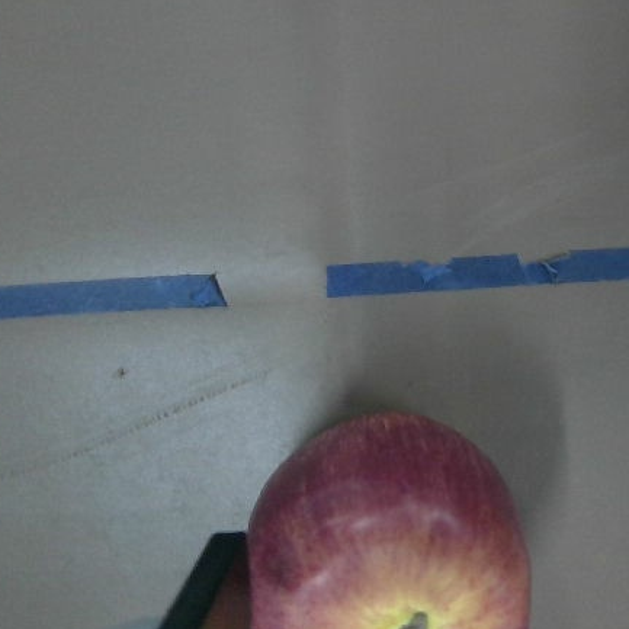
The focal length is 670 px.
Which way is the red apple from the gripper, left or right?
Left.
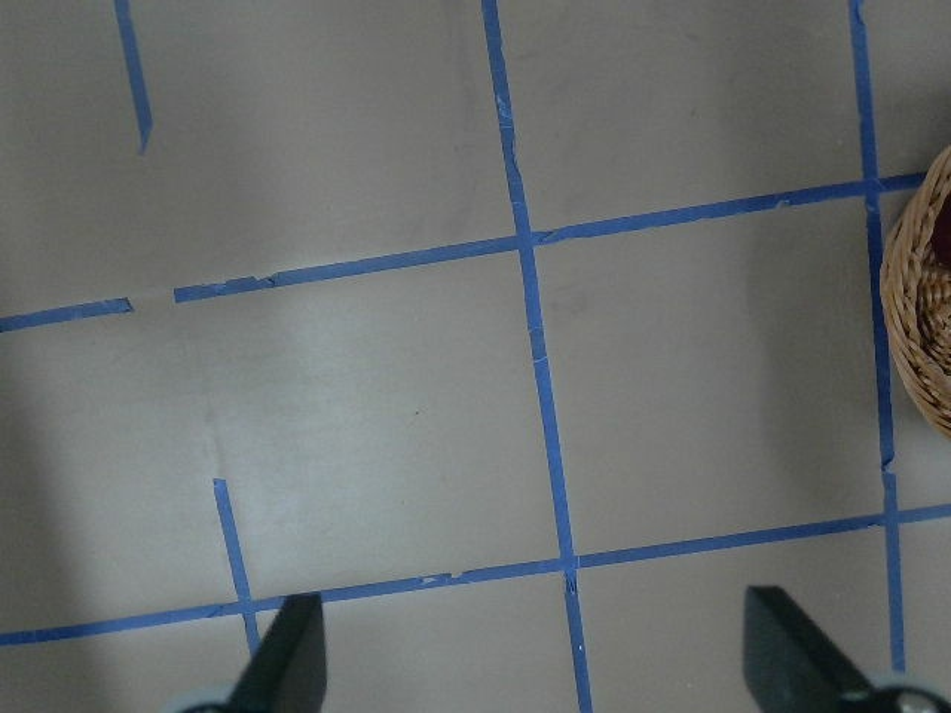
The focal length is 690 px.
Which way is the wicker basket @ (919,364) from the gripper, left or right?
Right.
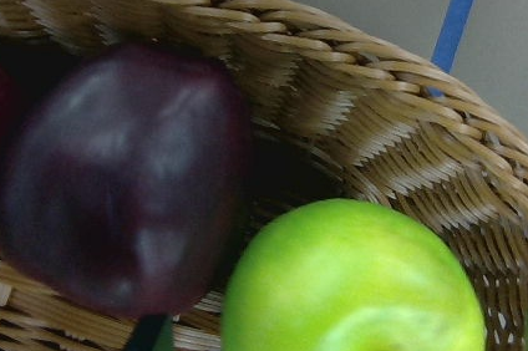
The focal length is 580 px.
Which way is the dark maroon apple @ (116,205) from the gripper, left or right?
Left.
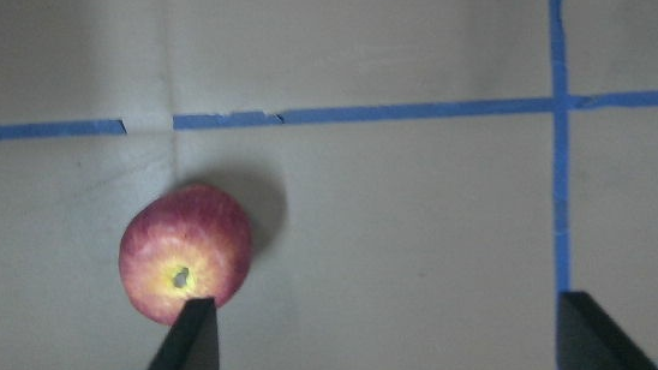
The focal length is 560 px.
Which way is the red apple from the gripper, left or right?
Left.
